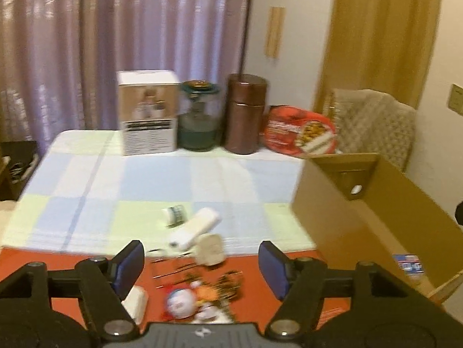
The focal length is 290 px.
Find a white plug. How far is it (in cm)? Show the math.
Pixel: (209, 254)
Edges: (204, 234), (213, 266)
Size in pixels = sqrt((213 - 204)^2 + (266 - 234)^2) = 33 px
Physical size ≈ 5.2 cm
Depth = focal length * physical size / size in pixels = 290 * 5.2 / 33 = 45.7 cm
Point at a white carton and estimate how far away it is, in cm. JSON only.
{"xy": [147, 111], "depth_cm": 63.9}
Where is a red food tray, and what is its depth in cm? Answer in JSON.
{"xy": [301, 130], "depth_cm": 73.2}
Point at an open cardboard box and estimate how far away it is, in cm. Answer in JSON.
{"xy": [335, 213], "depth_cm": 42.3}
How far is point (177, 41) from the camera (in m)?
1.40
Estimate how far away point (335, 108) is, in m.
0.76
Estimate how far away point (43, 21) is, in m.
1.20
